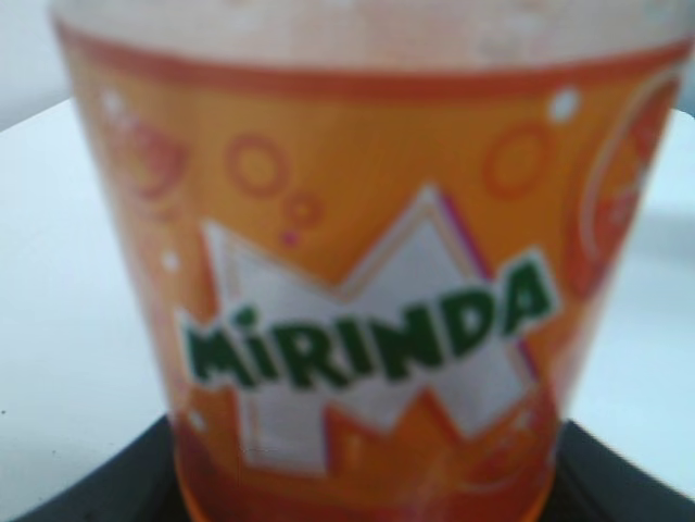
what is distance of the spot at (x=637, y=397) to the camera
No need to be exact. Spell it out. -> Twenty-three centimetres.
the camera and the spot at (x=117, y=295) more than 10 centimetres apart? Reply YES or NO. -> YES.
Hey, which is nearer the camera, the spot at (x=608, y=377) or the spot at (x=19, y=276)? -> The spot at (x=608, y=377).
How much farther from the camera is the spot at (x=7, y=85) than the spot at (x=673, y=382)? No need to be exact. Spell it out. -> Eighteen centimetres.
How far back from the lens is the spot at (x=648, y=244)? No need to be exact. Spell it out. -> Thirty-one centimetres.
How far off is the spot at (x=19, y=276) from the spot at (x=673, y=382)? No need to be exact. Spell it out. -> Thirty-three centimetres.
Not the pixel distance, the real one: how far is the spot at (x=608, y=377) from the spot at (x=117, y=295)? No need to be exact. Spell it out. -> Twenty-four centimetres.
